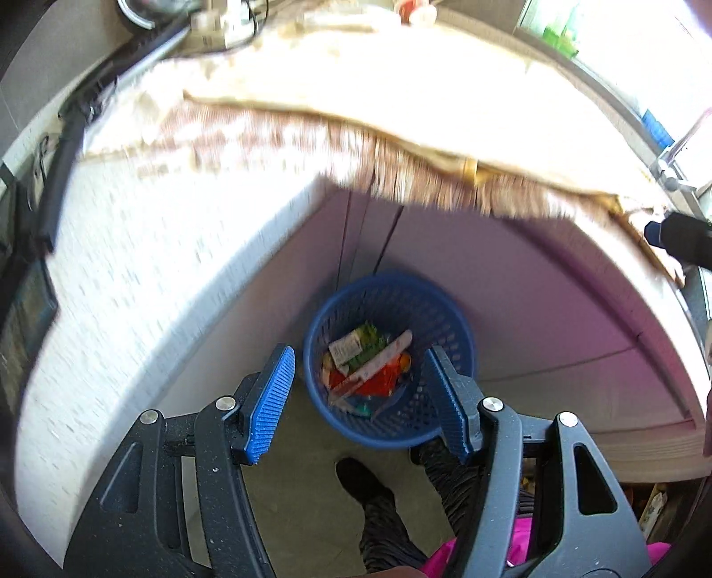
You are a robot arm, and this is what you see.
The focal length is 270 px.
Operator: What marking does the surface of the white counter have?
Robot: Small grey speckles
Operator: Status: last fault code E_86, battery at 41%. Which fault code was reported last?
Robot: The last fault code reported was E_86.
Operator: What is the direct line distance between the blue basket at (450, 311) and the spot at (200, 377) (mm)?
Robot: about 347 mm
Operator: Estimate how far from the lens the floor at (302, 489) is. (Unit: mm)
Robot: about 697 mm
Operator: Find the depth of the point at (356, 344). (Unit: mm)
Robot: about 524 mm
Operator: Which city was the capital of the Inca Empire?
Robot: Cusco was the capital of the Inca Empire.
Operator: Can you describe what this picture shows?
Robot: A two-fingered gripper is held above a blue plastic basket of colourful packets on the floor, beside a speckled white counter with cloths on it.
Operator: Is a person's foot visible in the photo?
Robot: Yes, a foot in a dark shoe can be seen on the floor.
